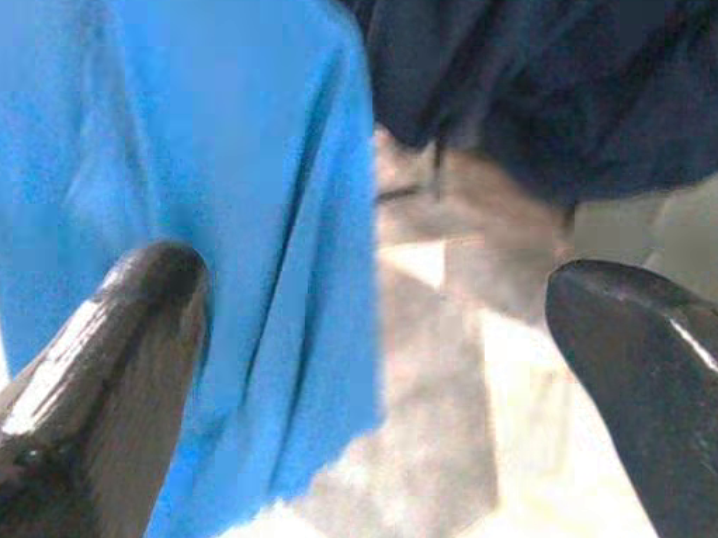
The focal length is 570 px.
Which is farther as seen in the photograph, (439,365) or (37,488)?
(439,365)

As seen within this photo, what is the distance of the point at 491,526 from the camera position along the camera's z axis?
813 mm

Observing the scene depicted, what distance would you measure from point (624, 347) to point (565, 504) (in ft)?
2.863

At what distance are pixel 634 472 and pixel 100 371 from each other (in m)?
0.073

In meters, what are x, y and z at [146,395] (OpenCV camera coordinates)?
(-0.027, 0.016, 0.072)

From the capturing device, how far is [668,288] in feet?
0.259

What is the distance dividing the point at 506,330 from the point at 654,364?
0.964 metres

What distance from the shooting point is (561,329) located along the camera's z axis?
101 mm

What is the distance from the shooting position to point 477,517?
0.816 metres

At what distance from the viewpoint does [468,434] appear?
2.910 feet

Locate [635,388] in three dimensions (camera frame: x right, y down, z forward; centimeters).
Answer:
(3.8, 1.6, 8.0)

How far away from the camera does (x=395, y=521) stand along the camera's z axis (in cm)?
79.8

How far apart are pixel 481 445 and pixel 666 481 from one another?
2.800 feet

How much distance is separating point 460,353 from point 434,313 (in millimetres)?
83

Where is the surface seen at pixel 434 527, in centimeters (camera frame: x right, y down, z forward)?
(10.5, 35.6, 80.0)

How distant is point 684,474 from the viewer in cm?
7.0

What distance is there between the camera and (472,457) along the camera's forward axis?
867 mm

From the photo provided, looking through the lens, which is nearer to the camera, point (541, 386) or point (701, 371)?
point (701, 371)

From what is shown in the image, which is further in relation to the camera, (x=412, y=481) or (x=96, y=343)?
(x=412, y=481)

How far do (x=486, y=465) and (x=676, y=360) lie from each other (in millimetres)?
852

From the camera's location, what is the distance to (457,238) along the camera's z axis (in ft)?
3.688
